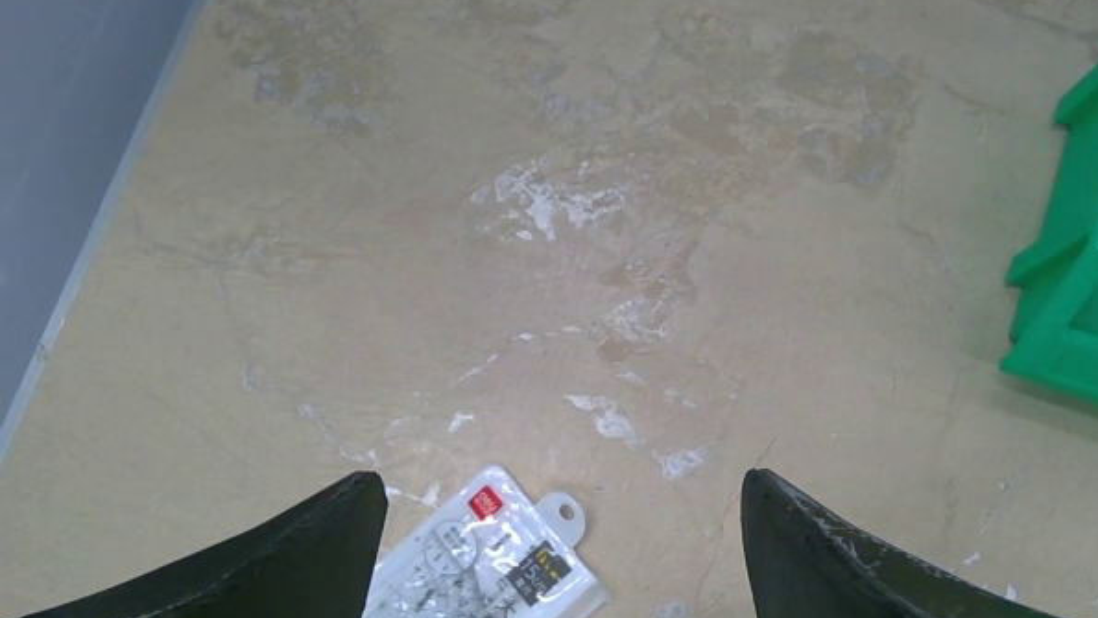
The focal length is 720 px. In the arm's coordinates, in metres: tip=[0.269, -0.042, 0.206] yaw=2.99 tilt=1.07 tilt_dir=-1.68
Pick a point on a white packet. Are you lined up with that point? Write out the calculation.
White packet: pixel (486, 589)
Where the gripper would land, going straight down: (602, 518)
Error right in the image ≈ -0.052 m
Error up in the image ≈ -0.031 m
Image right, in the arm's axes = (cos(yaw), sin(yaw)) = (cos(2.99), sin(2.99)) = (-0.989, 0.151)
Image up, in the arm's axes = (-sin(yaw), cos(yaw)) = (-0.151, -0.989)
Move = error right × image right + error up × image up = -0.052 × (-0.989, 0.151) + (-0.031) × (-0.151, -0.989) = (0.056, 0.023) m
Target = tip + move = (0.269, -0.042) + (0.056, 0.023) = (0.325, -0.019) m
Distance to move = √(0.056² + 0.023²) = 0.061 m
Lined up (within 0.02 m)? 0.061 ≥ 0.02, so no
